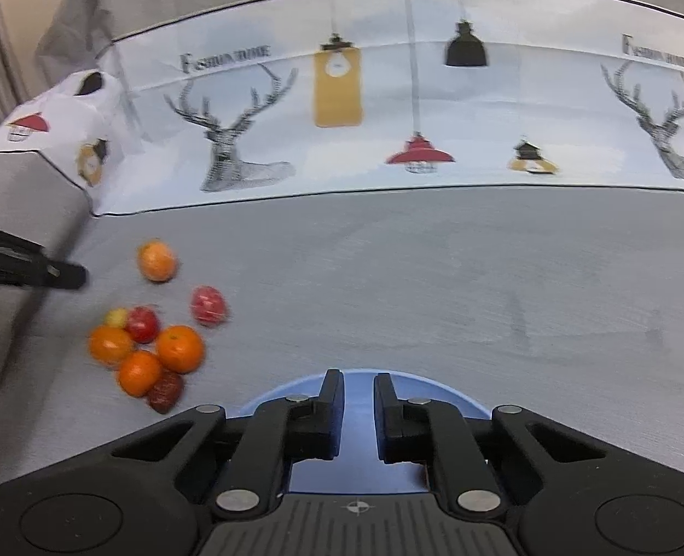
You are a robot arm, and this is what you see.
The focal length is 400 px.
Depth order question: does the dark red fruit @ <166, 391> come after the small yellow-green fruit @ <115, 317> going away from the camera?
no
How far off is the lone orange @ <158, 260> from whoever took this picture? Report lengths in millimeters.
about 361 mm
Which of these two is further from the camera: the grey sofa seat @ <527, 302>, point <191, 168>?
point <191, 168>
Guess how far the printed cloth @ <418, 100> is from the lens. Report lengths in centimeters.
about 47.9 cm
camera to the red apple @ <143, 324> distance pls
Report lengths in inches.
about 12.3 in
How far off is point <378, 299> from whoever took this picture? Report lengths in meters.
about 0.324 m
